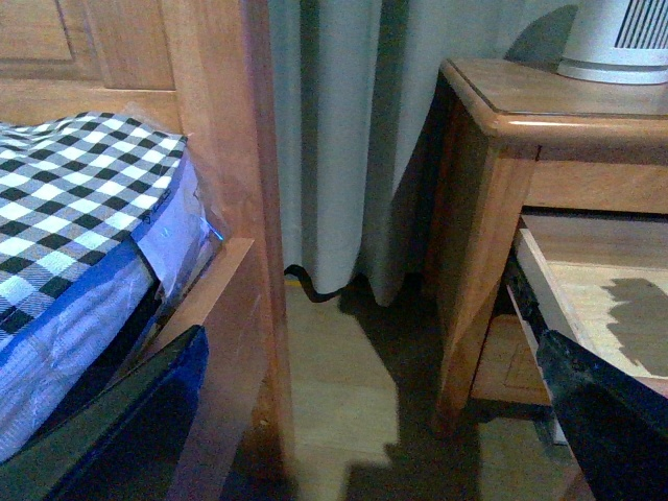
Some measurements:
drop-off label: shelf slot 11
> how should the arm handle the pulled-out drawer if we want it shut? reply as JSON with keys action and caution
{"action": "push the front panel straight in with slow, even force", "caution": "keep the gripper fingers clear of the gap as it closes"}
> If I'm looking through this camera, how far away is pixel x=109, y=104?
31.5 cm
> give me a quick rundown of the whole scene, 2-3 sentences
A wooden bed with a black and white checked cover and blue plastic-like material along its edge is on the left. A wooden cabinet with an open, empty-looking drawer stands on the right, with a white cylindrical object on top. A grey-blue curtain hangs in the gap between them, and dark gripper fingers show at the lower edges.
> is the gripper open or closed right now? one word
Open
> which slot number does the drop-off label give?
Shelf slot 11
